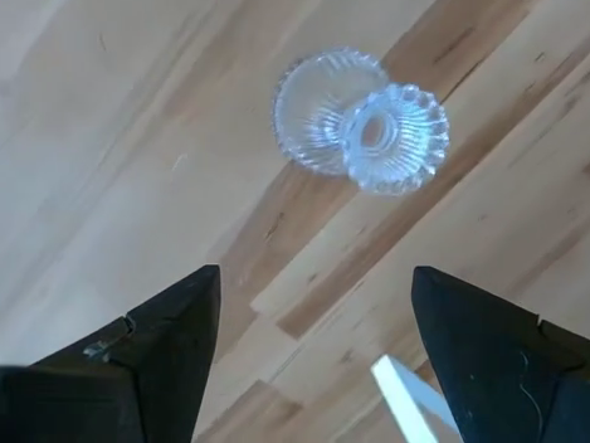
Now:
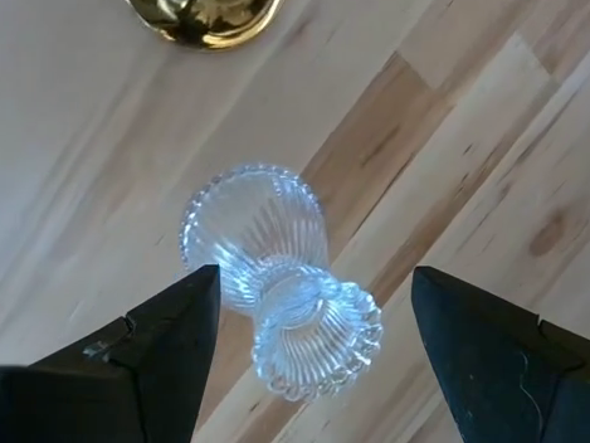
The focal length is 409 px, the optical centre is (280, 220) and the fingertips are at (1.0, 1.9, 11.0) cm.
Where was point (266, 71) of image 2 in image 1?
out of view
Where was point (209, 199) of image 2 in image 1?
[292, 80]
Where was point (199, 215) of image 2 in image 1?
[285, 95]
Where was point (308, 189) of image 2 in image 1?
[385, 76]
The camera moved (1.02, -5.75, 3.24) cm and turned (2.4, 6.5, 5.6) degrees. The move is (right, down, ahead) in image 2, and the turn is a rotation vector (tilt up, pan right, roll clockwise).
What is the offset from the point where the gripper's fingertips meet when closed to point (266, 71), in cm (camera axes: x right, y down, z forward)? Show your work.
In image 1: out of view, so can't triangulate
Depth ~ 17.6 cm
Right of the camera = (x - centre x) * depth / focal length = (266 - 280) * 17.6 / 409 = -0.6 cm
Down from the camera = (y - centre y) * depth / focal length = (71 - 220) * 17.6 / 409 = -6.4 cm
Offset = (right, down, depth) - fingertips = (-0.6, -6.4, 17.6) - (1.0, 1.9, 11.0) = (-1.6, -8.3, 6.6) cm
Would the fingertips close on that exact spot? no
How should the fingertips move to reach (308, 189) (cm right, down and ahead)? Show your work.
In image 1: (385, 76)
Lens distortion: small
With the camera's turn undone = (385, 76) rotated by (-2.4, -6.5, -5.6) degrees = (323, 91)
Shift in y = 91 - 189 = -98 px
Pixels from centre = 91 - 220 = -129 px
Depth = (focal length * move down - pixels from centre * move ahead) / shift = (409 * (-5.75) - (-129) * 3.24) / (-98) = (-2351.75 - (-417.96)) / (-98) = -1933.79 / (-98) = 19.7 cm
Right of the camera = (x - centre x) * depth / focal length = (308 - 280) * 19.7 / 409 = 1.3 cm
Down from the camera = (y - centre y) * depth / focal length = (189 - 220) * 19.7 / 409 = -1.5 cm
Offset = (right, down, depth) - fingertips = (1.3, -1.5, 19.7) - (1.0, 1.9, 11.0) = (0.3, -3.4, 8.7) cm
Would the fingertips close on that exact spot? no
